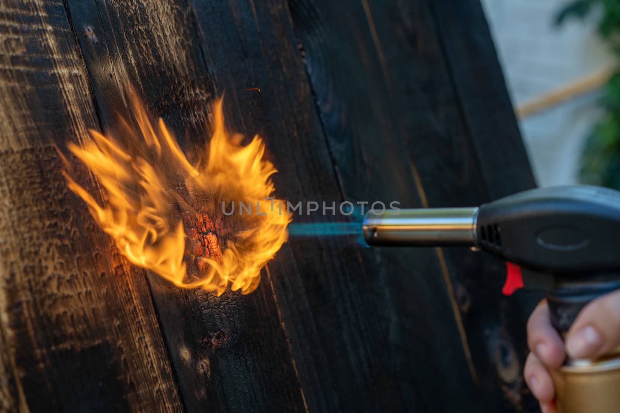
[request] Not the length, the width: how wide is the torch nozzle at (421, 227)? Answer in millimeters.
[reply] 21 millimeters
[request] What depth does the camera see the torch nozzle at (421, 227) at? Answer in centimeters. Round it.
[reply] 43 centimeters
